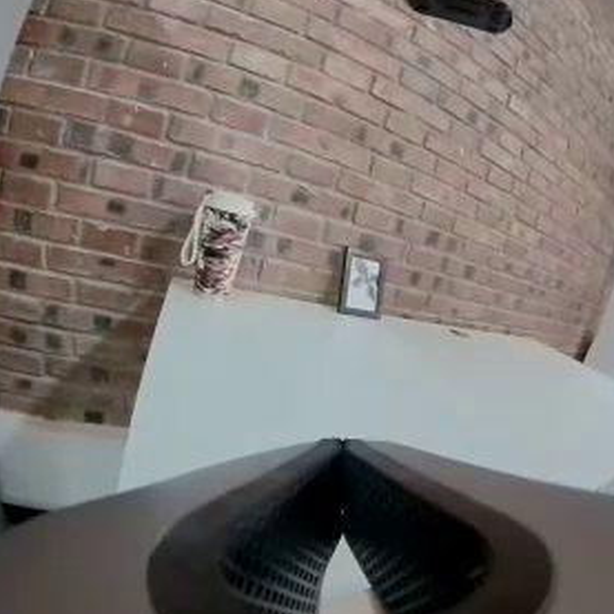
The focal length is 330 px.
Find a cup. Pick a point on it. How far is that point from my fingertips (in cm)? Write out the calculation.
Where the fingertips would meet: pixel (358, 438), depth ≈ 11.0 cm
Cup: pixel (222, 224), depth ≈ 52.5 cm
Forward = object depth − fingertip depth = 52.5 − 11.0 = 41.5 cm
Right of the fingertips ≈ -19.2 cm
Down from the fingertips ≈ -15.1 cm
Distance = √(forward² + right² + down²) = √(41.5² + (-19.2)² + (-15.1)²) = 48.2 cm
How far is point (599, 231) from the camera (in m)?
1.191
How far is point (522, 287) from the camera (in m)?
1.055
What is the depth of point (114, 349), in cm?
61.0
